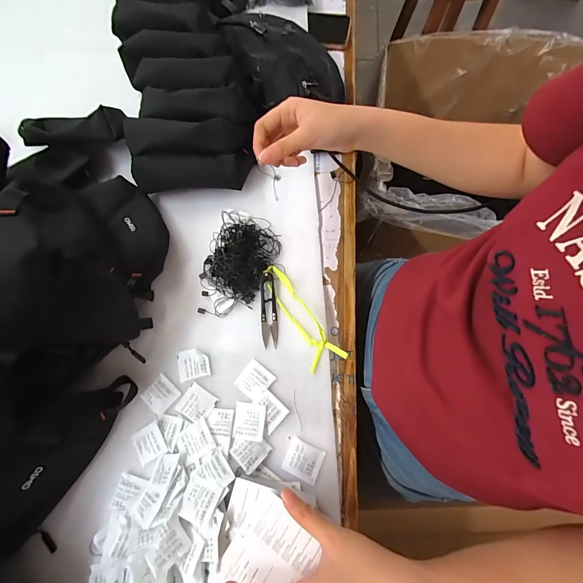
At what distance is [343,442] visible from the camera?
37.3 cm

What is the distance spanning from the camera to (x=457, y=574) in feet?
0.81

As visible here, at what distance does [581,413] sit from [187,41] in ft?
2.02

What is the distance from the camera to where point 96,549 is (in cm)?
35.1

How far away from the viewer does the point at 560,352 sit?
0.614ft

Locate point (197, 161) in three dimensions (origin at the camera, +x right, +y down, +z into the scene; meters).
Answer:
(-0.138, -0.190, 0.436)

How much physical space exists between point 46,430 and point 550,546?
20.18 inches

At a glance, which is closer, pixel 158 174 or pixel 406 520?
pixel 158 174

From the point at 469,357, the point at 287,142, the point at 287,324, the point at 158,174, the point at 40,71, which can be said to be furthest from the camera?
the point at 40,71

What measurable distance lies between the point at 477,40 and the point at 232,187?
2.703ft

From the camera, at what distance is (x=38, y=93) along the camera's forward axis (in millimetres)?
640

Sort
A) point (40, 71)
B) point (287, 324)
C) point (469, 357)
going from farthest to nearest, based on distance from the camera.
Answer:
point (40, 71)
point (287, 324)
point (469, 357)

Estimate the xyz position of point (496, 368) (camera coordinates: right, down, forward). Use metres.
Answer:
(0.166, 0.063, 0.240)

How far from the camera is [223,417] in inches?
14.96

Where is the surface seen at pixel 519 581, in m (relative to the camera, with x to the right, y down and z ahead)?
(0.189, 0.240, 0.246)

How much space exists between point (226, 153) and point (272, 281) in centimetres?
20.0

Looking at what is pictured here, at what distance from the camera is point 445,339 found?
27.9 centimetres

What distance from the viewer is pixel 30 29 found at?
0.56 m

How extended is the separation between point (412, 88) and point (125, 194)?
2.857ft

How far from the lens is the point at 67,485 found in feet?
1.22

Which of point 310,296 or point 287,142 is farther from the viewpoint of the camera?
point 310,296

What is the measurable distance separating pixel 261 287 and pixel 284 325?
66 mm

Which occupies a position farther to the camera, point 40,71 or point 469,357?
point 40,71
